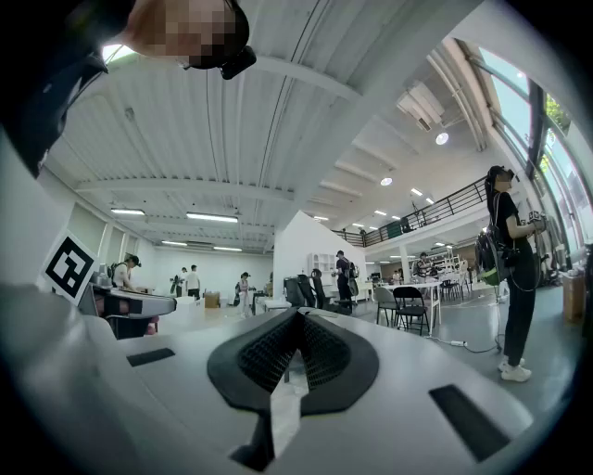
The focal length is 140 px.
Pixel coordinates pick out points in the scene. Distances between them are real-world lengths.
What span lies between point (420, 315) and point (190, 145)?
3.751m

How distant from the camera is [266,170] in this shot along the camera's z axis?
6.421 ft

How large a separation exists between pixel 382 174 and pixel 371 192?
4.343 feet

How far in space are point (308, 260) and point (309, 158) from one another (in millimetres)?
3198

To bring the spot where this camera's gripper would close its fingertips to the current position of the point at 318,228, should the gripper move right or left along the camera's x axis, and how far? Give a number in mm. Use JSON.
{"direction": "right", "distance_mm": 770}

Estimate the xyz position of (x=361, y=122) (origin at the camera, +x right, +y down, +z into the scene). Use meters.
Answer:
(0.592, -1.081, 1.006)

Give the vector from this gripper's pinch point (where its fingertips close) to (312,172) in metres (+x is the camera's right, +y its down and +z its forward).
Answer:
(0.212, -0.979, 1.688)

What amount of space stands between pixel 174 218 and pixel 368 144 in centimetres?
721.4

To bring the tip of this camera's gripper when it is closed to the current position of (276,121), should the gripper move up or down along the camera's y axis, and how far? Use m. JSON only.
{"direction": "up", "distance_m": 1.319}

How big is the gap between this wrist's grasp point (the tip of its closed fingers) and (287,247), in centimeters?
398.3

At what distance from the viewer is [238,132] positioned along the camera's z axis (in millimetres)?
1119

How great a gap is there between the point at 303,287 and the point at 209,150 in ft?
8.853

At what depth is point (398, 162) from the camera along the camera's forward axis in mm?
5245

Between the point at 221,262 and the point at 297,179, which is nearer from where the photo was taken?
the point at 297,179

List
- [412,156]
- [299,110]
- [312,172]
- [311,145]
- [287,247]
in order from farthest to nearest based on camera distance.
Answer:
[412,156] > [287,247] > [312,172] > [311,145] > [299,110]

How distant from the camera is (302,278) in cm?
266.2

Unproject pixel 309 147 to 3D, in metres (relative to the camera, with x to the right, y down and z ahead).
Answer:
(0.145, -1.176, 1.601)

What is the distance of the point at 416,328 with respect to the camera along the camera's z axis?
1.614 meters

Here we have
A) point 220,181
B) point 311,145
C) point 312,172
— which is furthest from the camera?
point 220,181

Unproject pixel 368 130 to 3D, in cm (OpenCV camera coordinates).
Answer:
(256.3, -398.4, 401.1)

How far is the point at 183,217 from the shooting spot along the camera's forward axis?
128.02 inches

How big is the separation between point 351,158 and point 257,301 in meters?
6.507

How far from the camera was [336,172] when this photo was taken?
635.4 cm

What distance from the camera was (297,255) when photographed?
4226 mm

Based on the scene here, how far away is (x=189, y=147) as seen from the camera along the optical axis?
4.512 feet

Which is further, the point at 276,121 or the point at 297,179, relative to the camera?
the point at 297,179

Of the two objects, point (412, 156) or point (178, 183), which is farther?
point (412, 156)
